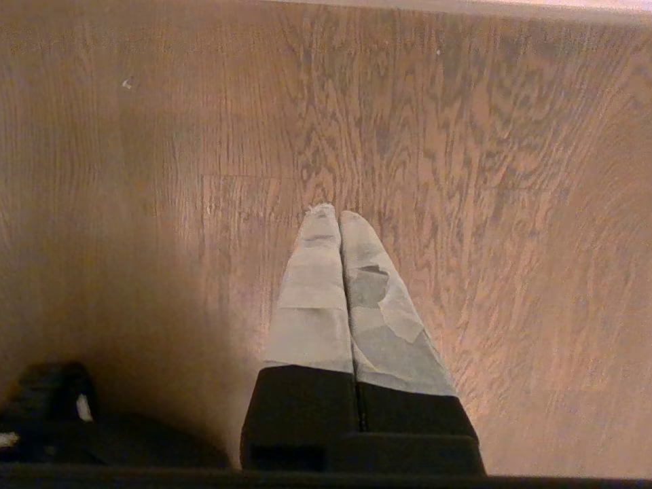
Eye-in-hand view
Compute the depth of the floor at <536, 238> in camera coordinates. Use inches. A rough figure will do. 26
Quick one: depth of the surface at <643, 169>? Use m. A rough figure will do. 0.65
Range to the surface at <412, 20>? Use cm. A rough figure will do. 57
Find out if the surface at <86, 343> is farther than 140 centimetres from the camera No.
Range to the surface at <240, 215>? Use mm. 605
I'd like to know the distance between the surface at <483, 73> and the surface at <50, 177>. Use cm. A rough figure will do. 59
